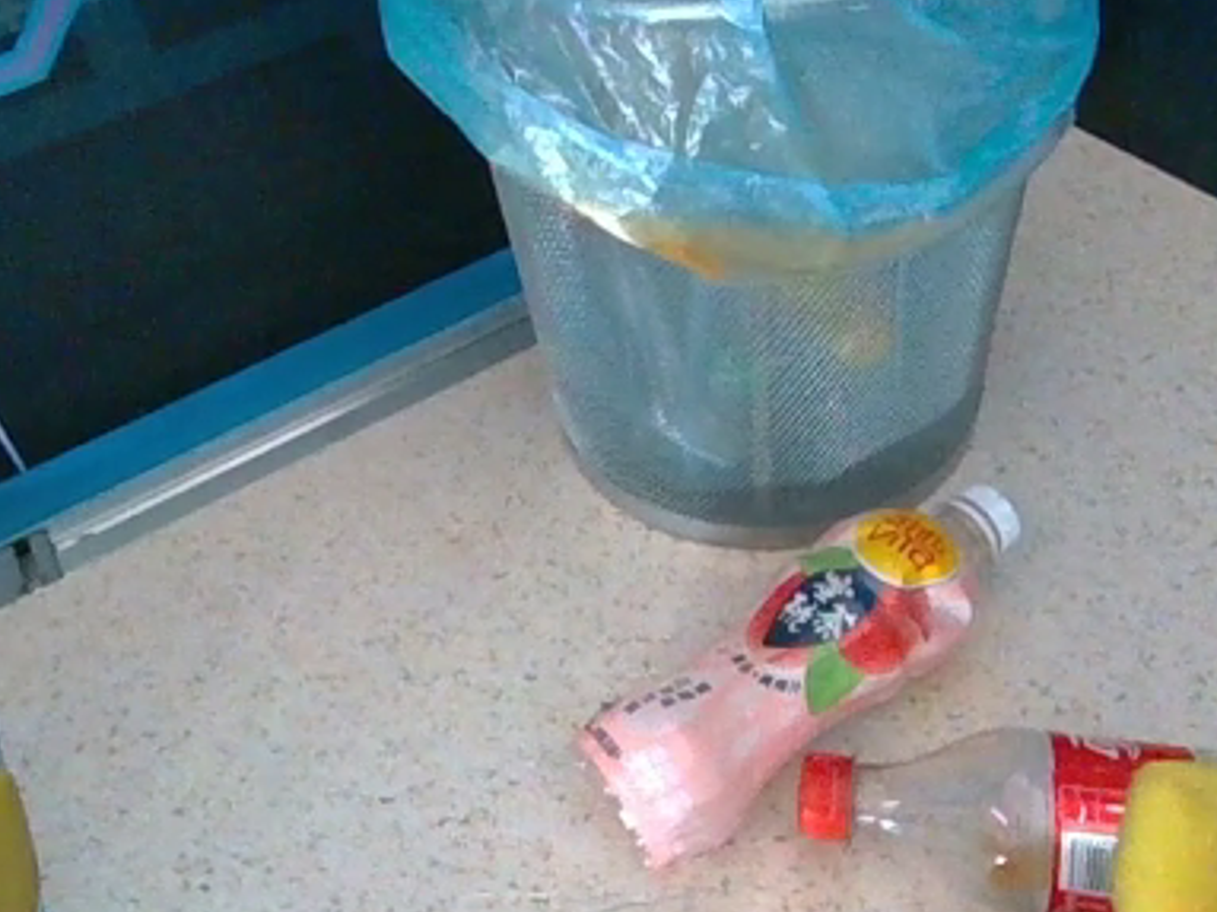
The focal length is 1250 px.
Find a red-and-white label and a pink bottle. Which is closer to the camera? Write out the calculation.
Red-and-white label: at (1094, 770), depth ≈ 40.8 cm
Pink bottle: at (875, 602), depth ≈ 46.6 cm
Comparison: 40.8 < 46.6
Answer: red-and-white label
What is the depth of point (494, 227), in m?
0.78
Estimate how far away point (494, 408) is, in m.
0.67
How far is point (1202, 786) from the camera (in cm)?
8.4
